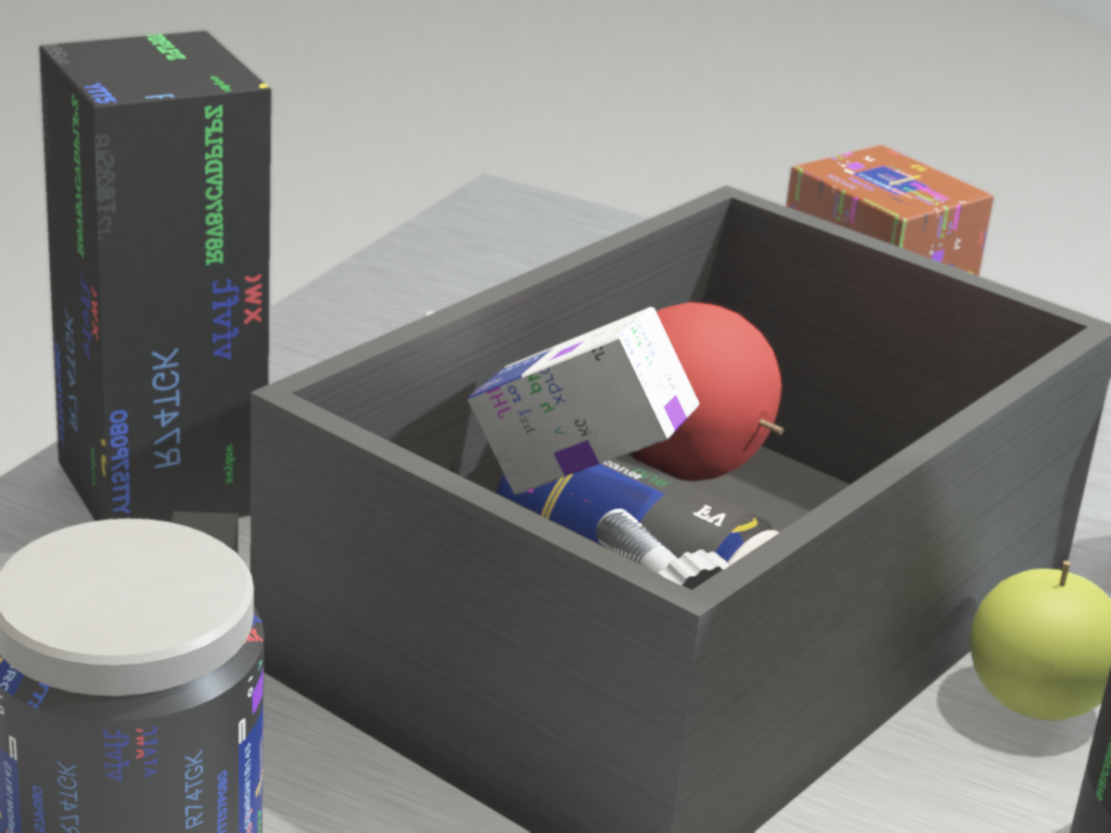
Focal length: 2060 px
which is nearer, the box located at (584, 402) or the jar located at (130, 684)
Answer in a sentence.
Between the box located at (584, 402) and the jar located at (130, 684), the one closer to the camera is the jar.
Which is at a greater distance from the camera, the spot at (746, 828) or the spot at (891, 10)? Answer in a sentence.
From the camera's viewpoint, the farther of the spot at (746, 828) and the spot at (891, 10) is the spot at (891, 10).
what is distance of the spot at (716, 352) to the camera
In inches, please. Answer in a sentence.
The estimated depth of the spot at (716, 352) from the camera is 32.5 inches.
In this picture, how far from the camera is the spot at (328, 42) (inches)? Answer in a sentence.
From the lens, the spot at (328, 42) is about 144.9 inches away.
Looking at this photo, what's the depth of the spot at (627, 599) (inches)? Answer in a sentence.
The spot at (627, 599) sits 25.8 inches from the camera.
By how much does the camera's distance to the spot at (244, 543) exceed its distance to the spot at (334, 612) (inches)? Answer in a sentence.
Along the viewing axis, the spot at (244, 543) lies beyond the spot at (334, 612) by 4.8 inches.
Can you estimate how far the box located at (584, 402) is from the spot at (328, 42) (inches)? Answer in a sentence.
The box located at (584, 402) lies at a distance from the spot at (328, 42) of about 118.4 inches.
